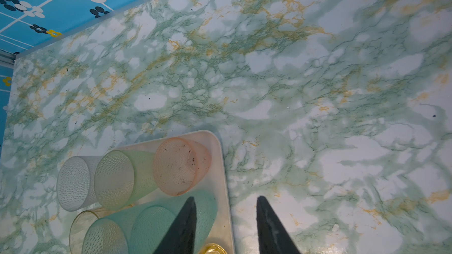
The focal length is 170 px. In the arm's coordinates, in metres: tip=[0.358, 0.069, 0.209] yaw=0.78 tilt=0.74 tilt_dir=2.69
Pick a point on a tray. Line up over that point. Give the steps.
Tray: at (212, 183)
Spot straight below the gripper: (258, 168)
Error right in the picture ~ -0.080 m
Error up in the picture ~ -0.025 m
Picture right, in the arm's axes = (cos(yaw), sin(yaw)) = (cos(0.78), sin(0.78)) = (0.711, 0.703)
Picture up, in the arm's axes = (-sin(yaw), cos(yaw)) = (-0.703, 0.711)
Move = error right * picture right + error up * picture up = -0.080 * (0.711, 0.703) + (-0.025) * (-0.703, 0.711) = (-0.039, -0.074) m
Target = tip + move = (0.358, 0.069) + (-0.039, -0.074) = (0.319, -0.005) m
Distance to move = sqrt((-0.039)**2 + (-0.074)**2) = 0.084 m
Lined up before the move (within 0.02 m)? 0.084 >= 0.02, so no
